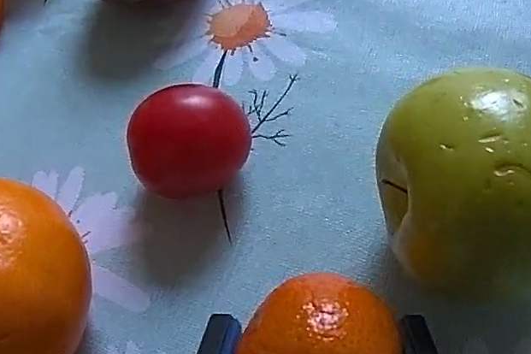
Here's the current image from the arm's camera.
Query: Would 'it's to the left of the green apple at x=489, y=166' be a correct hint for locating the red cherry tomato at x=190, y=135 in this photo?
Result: yes
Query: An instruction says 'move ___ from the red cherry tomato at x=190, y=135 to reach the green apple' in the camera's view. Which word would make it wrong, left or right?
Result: left
